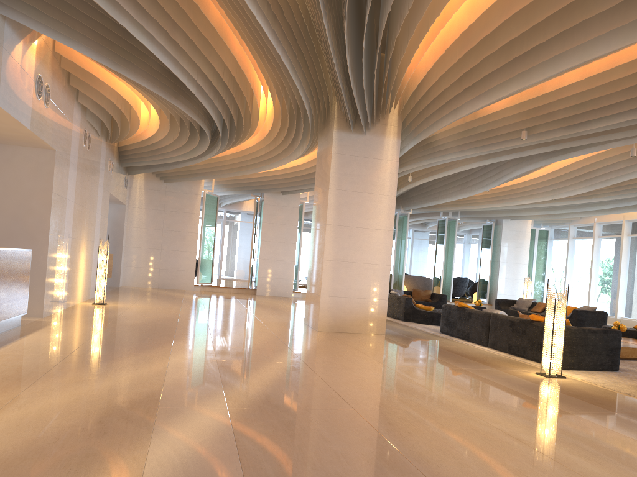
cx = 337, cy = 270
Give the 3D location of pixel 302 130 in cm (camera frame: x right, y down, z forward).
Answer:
(-68, -270, 1060)

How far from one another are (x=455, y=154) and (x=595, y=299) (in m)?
11.8

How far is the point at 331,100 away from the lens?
9.79m

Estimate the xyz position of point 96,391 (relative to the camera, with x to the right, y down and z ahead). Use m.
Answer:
(-1.90, 0.96, 4.34)

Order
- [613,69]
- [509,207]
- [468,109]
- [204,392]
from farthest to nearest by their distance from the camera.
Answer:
[509,207]
[468,109]
[613,69]
[204,392]

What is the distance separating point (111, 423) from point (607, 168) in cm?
1161

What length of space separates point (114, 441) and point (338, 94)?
21.1 feet

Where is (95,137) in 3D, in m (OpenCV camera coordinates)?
(-5.09, -2.80, 11.60)

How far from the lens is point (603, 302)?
1942 centimetres

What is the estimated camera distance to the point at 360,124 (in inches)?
383

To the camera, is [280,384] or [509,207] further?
[509,207]

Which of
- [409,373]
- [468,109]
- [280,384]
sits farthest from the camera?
[468,109]

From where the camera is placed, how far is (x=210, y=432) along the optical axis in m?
3.54

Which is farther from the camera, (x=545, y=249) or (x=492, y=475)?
(x=545, y=249)

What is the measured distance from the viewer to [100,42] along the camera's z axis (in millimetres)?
6834

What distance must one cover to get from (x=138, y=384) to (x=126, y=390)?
242 mm

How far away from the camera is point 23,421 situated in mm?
3471

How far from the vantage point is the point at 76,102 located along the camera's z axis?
380 inches

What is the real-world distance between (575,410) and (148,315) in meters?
7.47

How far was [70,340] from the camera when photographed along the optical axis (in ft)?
21.8

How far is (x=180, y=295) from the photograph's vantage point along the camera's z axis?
1564cm

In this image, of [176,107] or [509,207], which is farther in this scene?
[509,207]

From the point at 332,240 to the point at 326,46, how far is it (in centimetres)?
383
